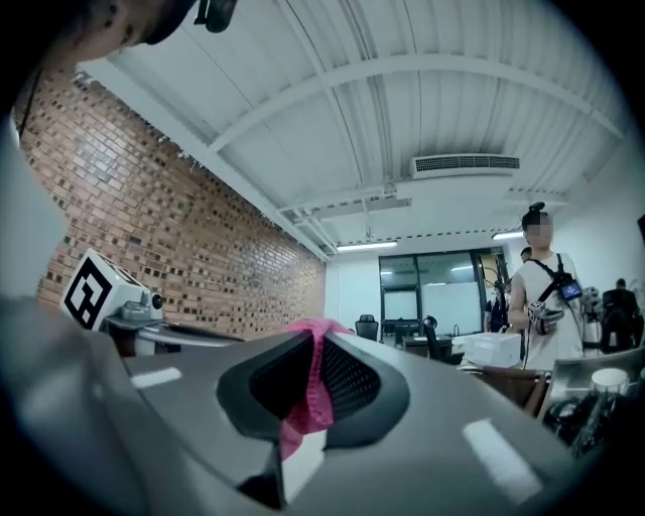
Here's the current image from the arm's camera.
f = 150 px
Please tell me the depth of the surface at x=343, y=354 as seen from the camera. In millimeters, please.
around 81 mm
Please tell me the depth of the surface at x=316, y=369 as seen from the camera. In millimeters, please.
around 97 mm
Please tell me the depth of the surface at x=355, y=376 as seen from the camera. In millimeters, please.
around 67 mm
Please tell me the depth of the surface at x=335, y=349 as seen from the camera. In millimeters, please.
around 90 mm
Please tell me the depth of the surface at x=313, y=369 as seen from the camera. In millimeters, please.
around 96 mm
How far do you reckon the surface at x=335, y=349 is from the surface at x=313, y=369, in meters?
around 0.029 m
